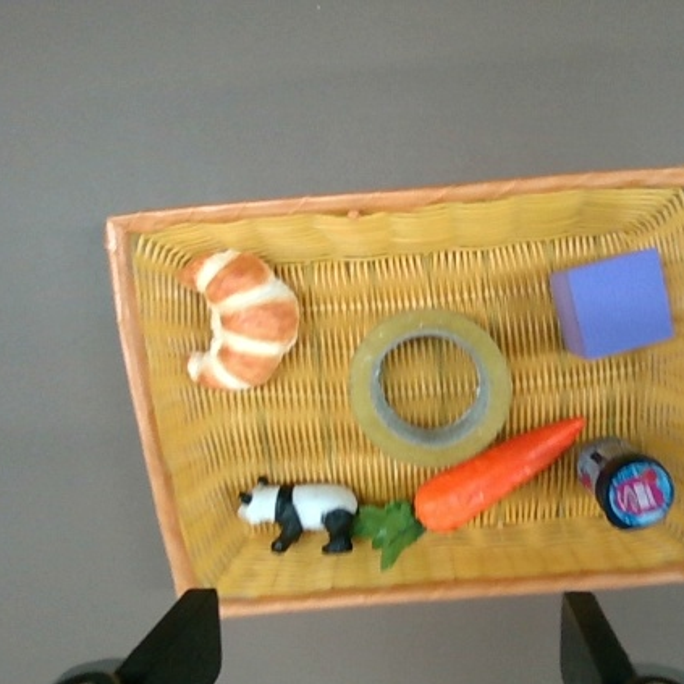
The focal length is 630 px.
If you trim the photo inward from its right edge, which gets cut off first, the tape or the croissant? the tape
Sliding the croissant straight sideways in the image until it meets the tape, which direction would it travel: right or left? right
